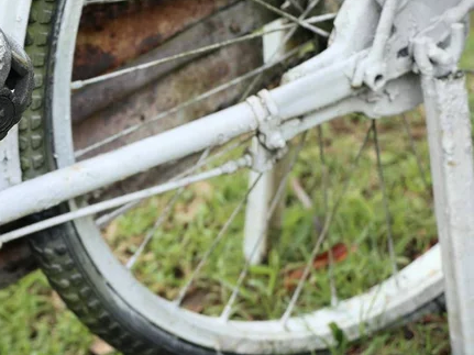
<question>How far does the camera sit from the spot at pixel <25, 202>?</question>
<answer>92.8 centimetres</answer>
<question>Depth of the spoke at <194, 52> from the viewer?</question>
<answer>102.9 centimetres</answer>
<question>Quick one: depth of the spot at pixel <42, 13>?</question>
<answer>93.4 centimetres</answer>
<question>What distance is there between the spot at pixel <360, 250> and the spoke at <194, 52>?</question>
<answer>37.6 centimetres</answer>
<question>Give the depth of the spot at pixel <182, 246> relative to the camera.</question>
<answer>136.2 centimetres</answer>
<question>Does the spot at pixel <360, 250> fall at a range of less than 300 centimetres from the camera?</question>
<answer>yes</answer>
